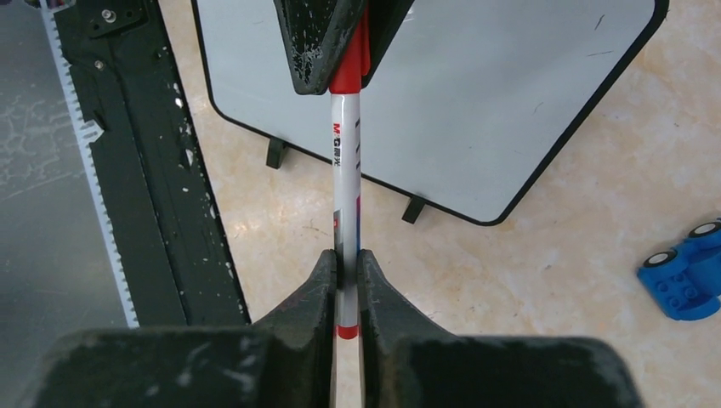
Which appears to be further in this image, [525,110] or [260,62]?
[260,62]

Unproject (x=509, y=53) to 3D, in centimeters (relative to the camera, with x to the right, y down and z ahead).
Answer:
(9.0, -9.3, 22.1)

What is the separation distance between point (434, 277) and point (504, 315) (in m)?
0.077

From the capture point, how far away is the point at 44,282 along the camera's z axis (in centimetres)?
40.3

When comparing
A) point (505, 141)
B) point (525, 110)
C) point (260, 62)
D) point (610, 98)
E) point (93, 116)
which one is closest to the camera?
point (525, 110)

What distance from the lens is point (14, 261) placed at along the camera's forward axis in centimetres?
40.7

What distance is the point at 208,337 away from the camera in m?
0.034

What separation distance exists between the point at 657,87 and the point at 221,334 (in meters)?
0.450

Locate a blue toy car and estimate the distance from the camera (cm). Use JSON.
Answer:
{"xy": [685, 269], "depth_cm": 31.7}

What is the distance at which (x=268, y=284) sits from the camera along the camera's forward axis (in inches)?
15.07

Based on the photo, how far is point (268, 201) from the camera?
1.263 ft

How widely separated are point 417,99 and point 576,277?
0.779 feet

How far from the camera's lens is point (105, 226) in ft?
1.306

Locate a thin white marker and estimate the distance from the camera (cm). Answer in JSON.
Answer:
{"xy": [344, 186], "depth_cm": 12.9}

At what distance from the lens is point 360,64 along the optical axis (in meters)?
0.117

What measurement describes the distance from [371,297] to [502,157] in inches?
8.64

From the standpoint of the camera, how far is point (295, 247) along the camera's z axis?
381mm

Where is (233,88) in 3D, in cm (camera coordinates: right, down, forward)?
(-11.6, -10.7, 33.4)

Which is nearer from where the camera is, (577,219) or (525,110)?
(525,110)
